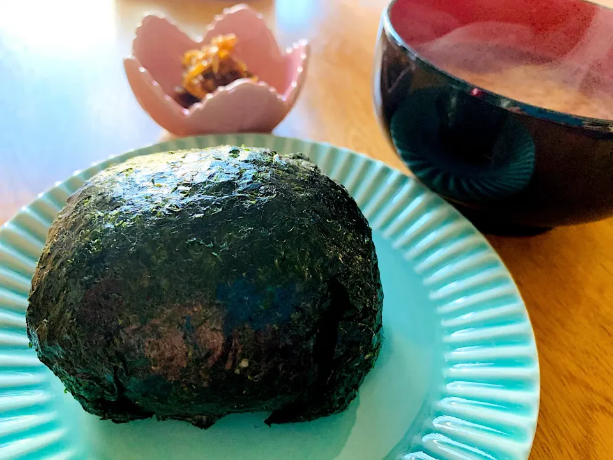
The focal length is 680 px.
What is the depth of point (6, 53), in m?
0.370
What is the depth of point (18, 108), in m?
0.326
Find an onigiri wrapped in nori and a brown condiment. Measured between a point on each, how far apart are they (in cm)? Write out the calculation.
Onigiri wrapped in nori: at (208, 289), depth ≈ 19.3 cm
Brown condiment: at (210, 69), depth ≈ 30.3 cm
Difference across the image ≈ 9.0 cm
Depth difference = 30.3 - 19.3 = 11.0 cm
Distance = √(difference across the image² + depth difference²) = √(9.0² + 11.0²) = 14.2 cm
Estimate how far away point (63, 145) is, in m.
0.302
